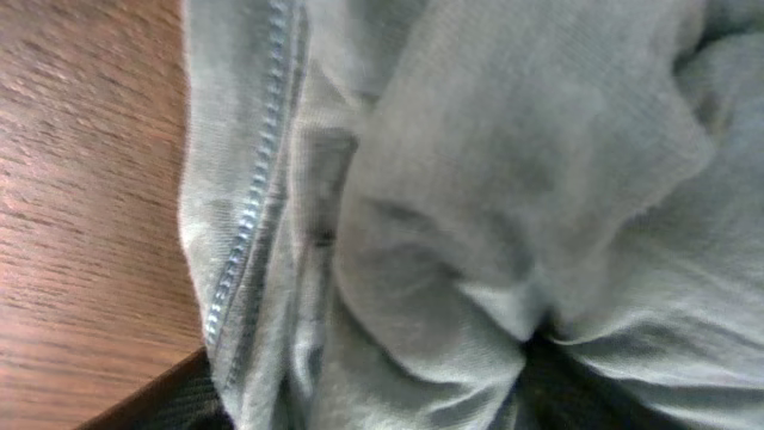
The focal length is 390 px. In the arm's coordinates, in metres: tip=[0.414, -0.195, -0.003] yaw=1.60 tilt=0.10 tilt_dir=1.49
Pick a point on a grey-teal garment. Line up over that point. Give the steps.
Grey-teal garment: pixel (473, 184)
Where the gripper would land: (379, 353)
Offset right in the picture ~ 0.016 m
Offset up in the picture ~ 0.047 m
Picture right, in the arm's axes = (cos(yaw), sin(yaw)) = (cos(1.60), sin(1.60)) = (-0.029, 1.000)
Picture up, in the arm's axes = (-sin(yaw), cos(yaw)) = (-1.000, -0.029)
Move = offset right * picture right + offset up * picture up = 0.016 * (-0.029, 1.000) + 0.047 * (-1.000, -0.029) = (-0.047, 0.015) m
Target = tip + move = (0.414, -0.195) + (-0.047, 0.015) = (0.367, -0.180) m
Distance to move = sqrt((-0.047)**2 + 0.015**2) = 0.049 m
Lined up before moving (within 0.02 m)? 0.049 >= 0.02, so no
